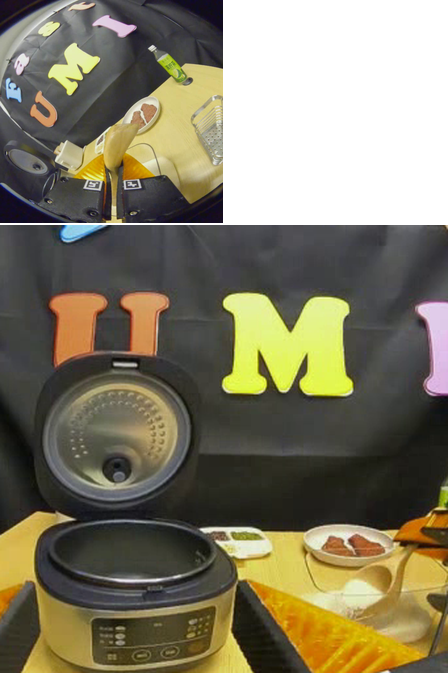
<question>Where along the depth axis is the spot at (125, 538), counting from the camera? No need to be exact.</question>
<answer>Somewhere near 21 inches.</answer>
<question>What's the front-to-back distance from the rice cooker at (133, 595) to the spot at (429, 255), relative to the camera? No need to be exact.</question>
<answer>It's 23 inches deeper.</answer>
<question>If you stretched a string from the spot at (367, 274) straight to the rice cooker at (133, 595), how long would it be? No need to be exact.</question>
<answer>It comes to 41 inches.</answer>
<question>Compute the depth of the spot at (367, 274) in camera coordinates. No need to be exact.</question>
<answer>Maybe 40 inches.</answer>
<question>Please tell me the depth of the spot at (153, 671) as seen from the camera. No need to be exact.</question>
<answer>Close to 16 inches.</answer>
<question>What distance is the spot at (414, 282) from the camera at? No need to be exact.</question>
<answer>The spot at (414, 282) sits about 39 inches away.</answer>
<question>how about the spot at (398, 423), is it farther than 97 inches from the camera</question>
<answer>No</answer>
